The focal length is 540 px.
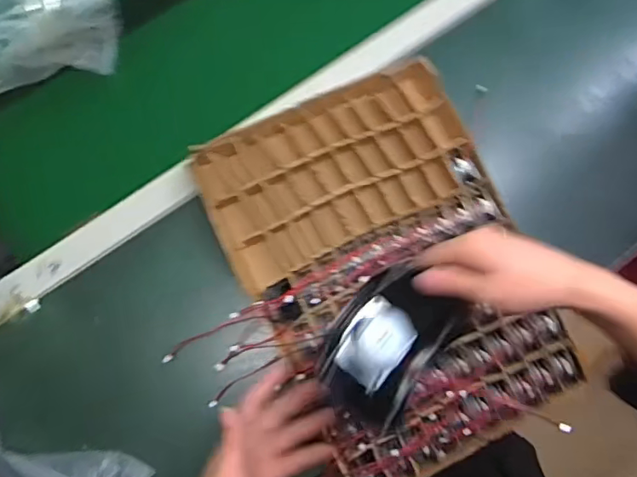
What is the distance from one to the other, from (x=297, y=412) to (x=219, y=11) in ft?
2.007

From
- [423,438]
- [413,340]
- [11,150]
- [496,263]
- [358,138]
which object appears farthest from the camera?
[11,150]

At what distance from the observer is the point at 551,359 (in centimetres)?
61.5

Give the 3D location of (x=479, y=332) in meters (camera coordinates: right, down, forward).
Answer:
(0.190, 0.112, 0.617)

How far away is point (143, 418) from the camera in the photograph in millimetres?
620

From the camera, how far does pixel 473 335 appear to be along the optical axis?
618mm

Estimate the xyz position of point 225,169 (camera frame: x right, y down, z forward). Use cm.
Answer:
(-10.8, -8.0, 65.2)

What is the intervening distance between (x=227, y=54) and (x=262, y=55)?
0.174 feet

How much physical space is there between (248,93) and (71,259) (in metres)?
0.379

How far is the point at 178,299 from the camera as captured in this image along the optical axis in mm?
642

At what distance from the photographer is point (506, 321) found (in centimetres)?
61.4

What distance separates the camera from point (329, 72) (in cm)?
72.0

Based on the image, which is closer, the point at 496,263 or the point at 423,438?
the point at 496,263

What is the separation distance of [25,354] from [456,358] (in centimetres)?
48.9

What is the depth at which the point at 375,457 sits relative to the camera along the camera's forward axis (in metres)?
0.589

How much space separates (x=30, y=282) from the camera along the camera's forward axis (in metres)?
0.669

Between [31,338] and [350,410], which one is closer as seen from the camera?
[350,410]

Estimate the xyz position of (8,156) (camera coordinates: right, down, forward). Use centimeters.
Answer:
(-39.7, -10.5, 74.3)

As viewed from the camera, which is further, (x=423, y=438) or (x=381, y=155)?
(x=381, y=155)

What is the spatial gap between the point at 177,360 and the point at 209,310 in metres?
0.066

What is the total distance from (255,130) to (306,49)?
0.296 meters

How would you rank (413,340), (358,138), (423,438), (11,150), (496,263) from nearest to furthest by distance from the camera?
1. (496,263)
2. (413,340)
3. (423,438)
4. (358,138)
5. (11,150)

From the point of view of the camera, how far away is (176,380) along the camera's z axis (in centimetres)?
63.3
